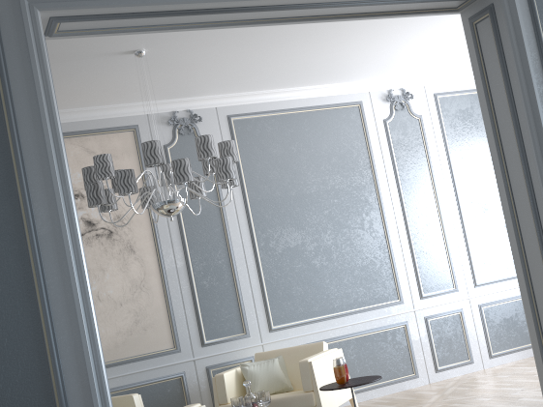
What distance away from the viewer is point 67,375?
9.46 ft

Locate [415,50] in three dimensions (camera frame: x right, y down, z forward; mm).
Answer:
(1164, -1232, 6948)

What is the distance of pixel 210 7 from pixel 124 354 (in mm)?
3838

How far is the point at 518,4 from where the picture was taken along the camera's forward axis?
151 inches

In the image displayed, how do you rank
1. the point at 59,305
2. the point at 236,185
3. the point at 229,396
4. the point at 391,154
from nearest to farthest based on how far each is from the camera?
1. the point at 59,305
2. the point at 236,185
3. the point at 229,396
4. the point at 391,154

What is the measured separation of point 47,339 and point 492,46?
238cm

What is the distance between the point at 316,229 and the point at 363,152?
85 cm

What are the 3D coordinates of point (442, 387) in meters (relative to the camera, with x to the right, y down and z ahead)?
(1.44, 1.55, 7.13)

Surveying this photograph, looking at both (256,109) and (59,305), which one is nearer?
(59,305)

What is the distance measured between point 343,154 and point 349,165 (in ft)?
0.39

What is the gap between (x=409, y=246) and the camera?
7633 millimetres

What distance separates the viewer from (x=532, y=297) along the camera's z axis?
12.8 ft

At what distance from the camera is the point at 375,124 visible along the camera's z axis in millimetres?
7728

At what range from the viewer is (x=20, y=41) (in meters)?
3.02

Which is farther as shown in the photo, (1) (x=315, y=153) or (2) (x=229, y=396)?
(1) (x=315, y=153)

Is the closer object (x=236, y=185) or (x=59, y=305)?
(x=59, y=305)

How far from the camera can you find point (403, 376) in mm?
7402

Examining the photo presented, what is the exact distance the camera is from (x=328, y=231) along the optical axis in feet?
24.2

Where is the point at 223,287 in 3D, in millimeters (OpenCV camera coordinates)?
(-391, 684, 6947)

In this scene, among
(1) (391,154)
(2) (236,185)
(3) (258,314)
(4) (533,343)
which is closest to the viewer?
(4) (533,343)

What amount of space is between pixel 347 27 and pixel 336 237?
208 cm

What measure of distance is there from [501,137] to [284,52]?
262 cm

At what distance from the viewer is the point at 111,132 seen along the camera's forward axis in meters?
6.84
